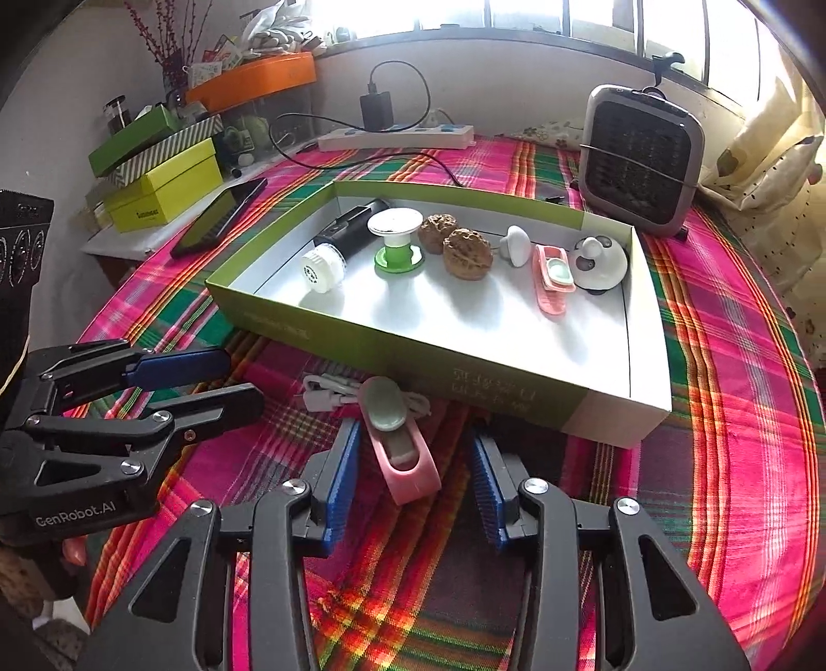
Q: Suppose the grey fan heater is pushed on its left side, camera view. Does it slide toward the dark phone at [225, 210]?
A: no
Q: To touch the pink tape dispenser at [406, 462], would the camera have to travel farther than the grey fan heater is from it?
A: no
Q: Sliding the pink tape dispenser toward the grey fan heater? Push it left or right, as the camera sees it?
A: right
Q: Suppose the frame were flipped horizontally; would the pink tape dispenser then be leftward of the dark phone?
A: yes
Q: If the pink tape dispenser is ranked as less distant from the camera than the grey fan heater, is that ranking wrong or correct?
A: correct
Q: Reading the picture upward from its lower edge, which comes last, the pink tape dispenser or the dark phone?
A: the dark phone
